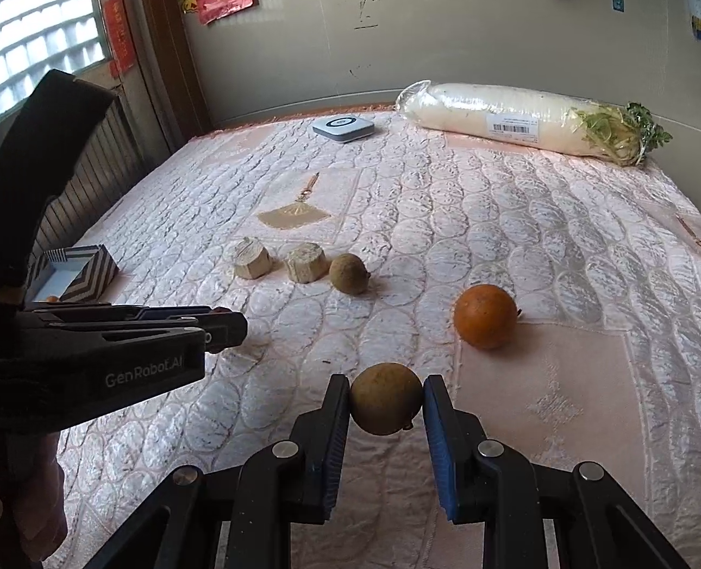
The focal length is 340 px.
Pixel 294,563 and pixel 280,222: which is further from the camera? Pixel 280,222
Calculate the distance from pixel 147,212 to pixel 294,563. About 0.449 metres
Which sits in front relative to the camera, pixel 352,525 or pixel 509,413? Pixel 352,525
Is pixel 147,212 or is pixel 160,67 the farther one from the camera? Pixel 160,67
Can you tell how far pixel 186,555 is from the camera? About 0.042 metres
